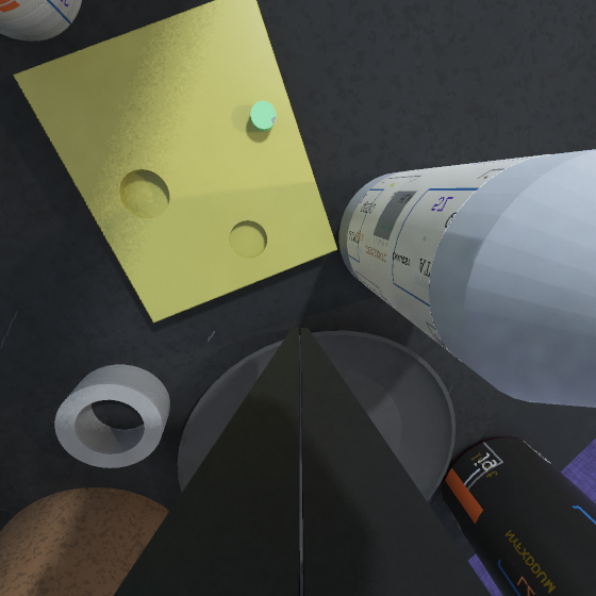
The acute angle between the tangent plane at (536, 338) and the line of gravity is 30 degrees.
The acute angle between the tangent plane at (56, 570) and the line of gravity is 5 degrees.
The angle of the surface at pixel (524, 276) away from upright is 31 degrees.
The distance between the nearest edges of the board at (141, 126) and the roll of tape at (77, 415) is 3 centimetres.
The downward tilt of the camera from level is 70 degrees.
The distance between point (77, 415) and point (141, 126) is 14 centimetres.
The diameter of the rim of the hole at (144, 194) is 2 centimetres.
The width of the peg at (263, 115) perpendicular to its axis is 1 centimetre.
